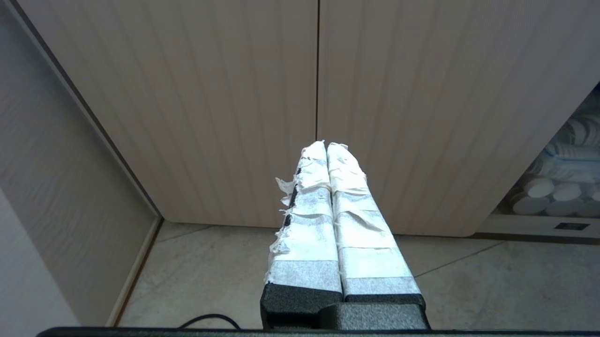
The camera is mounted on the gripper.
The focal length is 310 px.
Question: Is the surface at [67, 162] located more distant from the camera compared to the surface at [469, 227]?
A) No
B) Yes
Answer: A)

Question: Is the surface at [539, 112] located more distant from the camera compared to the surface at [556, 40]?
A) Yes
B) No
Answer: A)

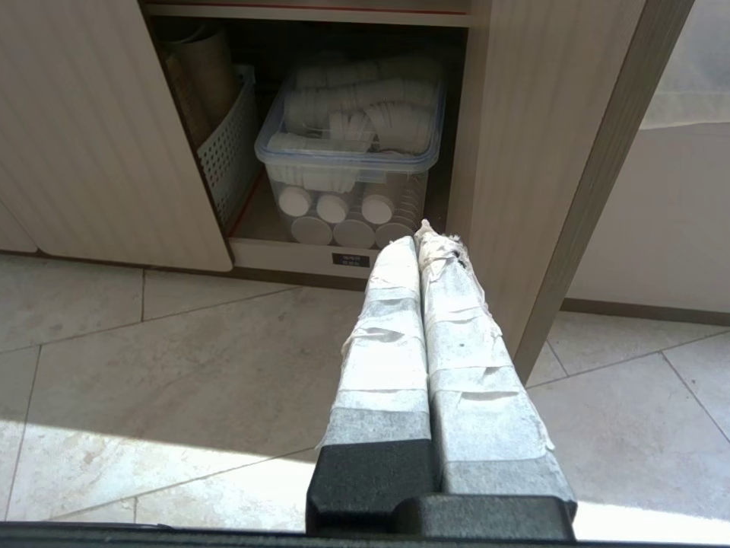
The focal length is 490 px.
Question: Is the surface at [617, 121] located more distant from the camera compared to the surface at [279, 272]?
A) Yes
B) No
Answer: B)

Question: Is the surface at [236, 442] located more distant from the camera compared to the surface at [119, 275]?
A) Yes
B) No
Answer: B)

